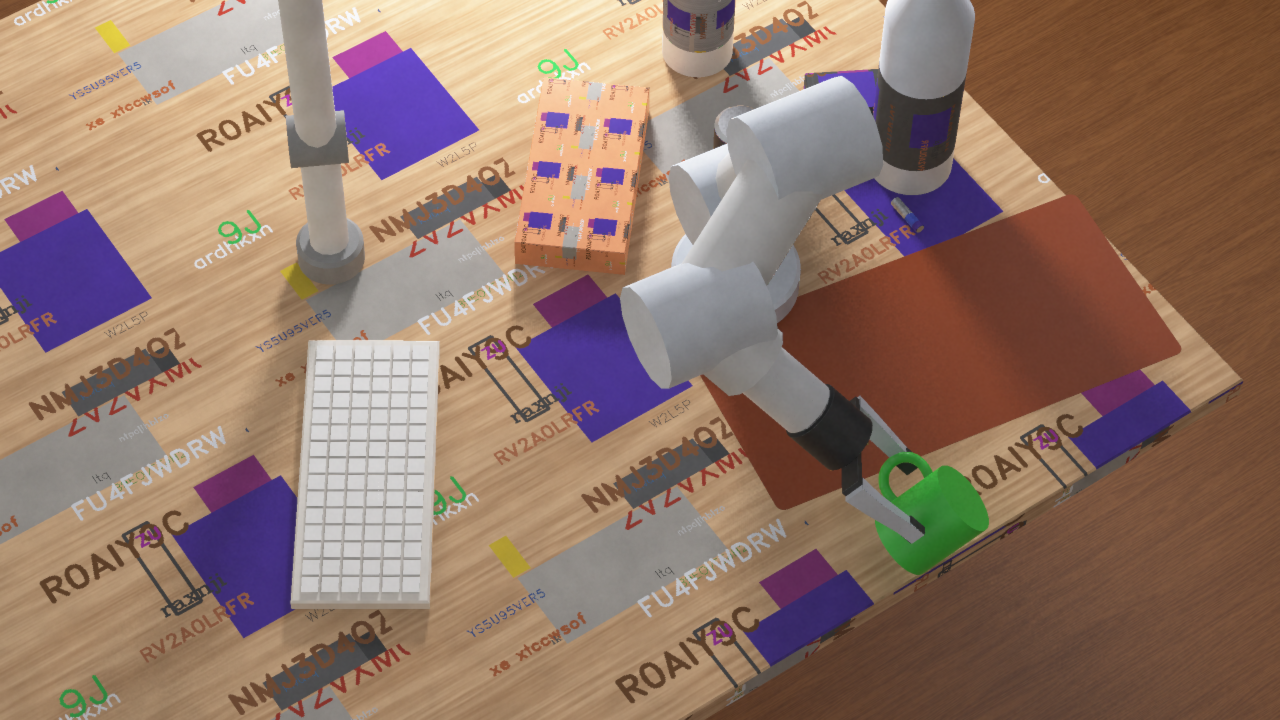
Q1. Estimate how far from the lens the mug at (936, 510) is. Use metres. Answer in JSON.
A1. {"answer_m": 2.77}

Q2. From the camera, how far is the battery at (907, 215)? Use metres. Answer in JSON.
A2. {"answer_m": 3.10}

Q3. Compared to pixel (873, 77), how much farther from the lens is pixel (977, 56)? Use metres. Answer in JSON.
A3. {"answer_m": 1.16}

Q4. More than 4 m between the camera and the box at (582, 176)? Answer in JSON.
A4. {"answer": false}

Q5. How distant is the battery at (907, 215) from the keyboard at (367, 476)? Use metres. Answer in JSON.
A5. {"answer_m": 0.63}

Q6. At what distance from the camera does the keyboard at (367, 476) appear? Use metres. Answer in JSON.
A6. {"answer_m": 2.90}

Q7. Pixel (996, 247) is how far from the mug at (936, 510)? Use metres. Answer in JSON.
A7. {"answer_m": 0.41}

